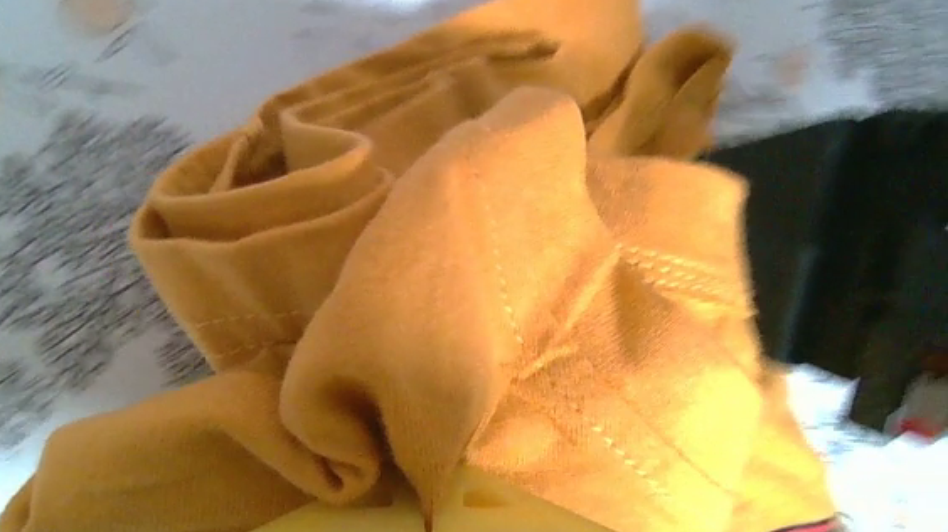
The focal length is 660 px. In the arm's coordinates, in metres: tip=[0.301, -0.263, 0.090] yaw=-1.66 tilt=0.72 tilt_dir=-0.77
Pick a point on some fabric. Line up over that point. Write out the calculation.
Fabric: pixel (460, 251)
Going straight down, the gripper lands at: (279, 426)
Error right in the image ≈ -0.001 m
Error up in the image ≈ 0.034 m
Image right, in the arm's axes = (cos(yaw), sin(yaw)) = (cos(-1.66), sin(-1.66)) = (-0.089, -0.996)
Image up, in the arm's axes = (-sin(yaw), cos(yaw)) = (0.996, -0.089)
Move = error right * image right + error up * image up = -0.001 * (-0.089, -0.996) + 0.034 * (0.996, -0.089) = (0.034, -0.002) m
New position = tip + move = (0.301, -0.263) + (0.034, -0.002) = (0.335, -0.265) m
Distance to move = sqrt(0.034^2 + (-0.002)^2) = 0.034 m
Lined up to begin with (within 0.02 m)? 0.034 >= 0.02, so no
